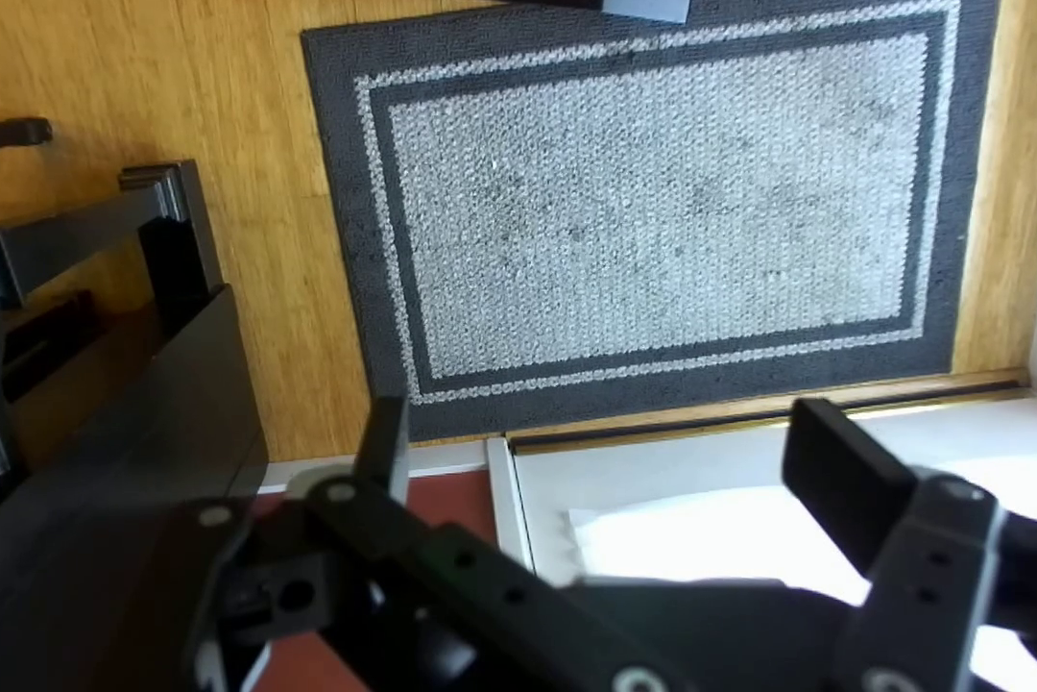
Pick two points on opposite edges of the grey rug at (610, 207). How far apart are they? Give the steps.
Actual span ~ 121.6 cm
Endpoints: (340, 239), (976, 164)
Span in the image = sqrt((976 - 340)**2 + (239 - 164)**2) = 640 px
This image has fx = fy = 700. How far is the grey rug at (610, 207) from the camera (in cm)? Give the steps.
Distance from the camera = focal length * actual span / span in the image = 700 * 121.6 / 640 = 133.0 cm
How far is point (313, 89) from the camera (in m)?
1.244
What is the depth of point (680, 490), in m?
1.388
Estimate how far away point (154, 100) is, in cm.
123.8
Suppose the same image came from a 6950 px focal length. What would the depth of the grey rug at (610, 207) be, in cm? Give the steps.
Distance from the camera = focal length * actual span / span in the image = 6950 * 121.6 / 640 = 1320.5 cm
